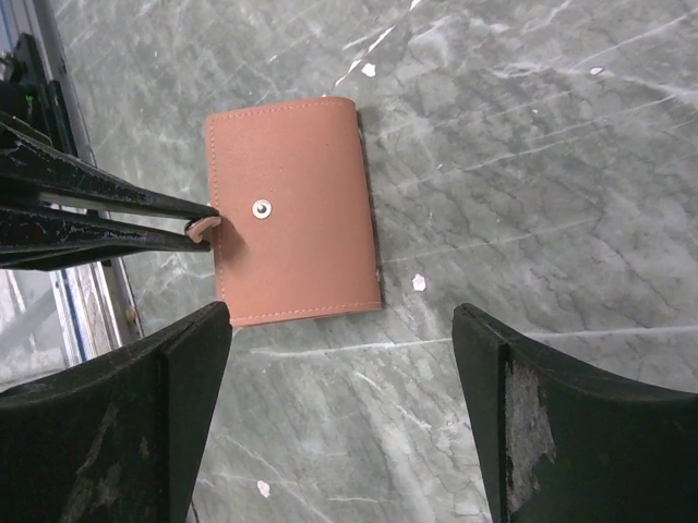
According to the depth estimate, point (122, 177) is 36 centimetres from the camera.
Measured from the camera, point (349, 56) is 23 centimetres away.
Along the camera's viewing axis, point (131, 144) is 35 centimetres out.
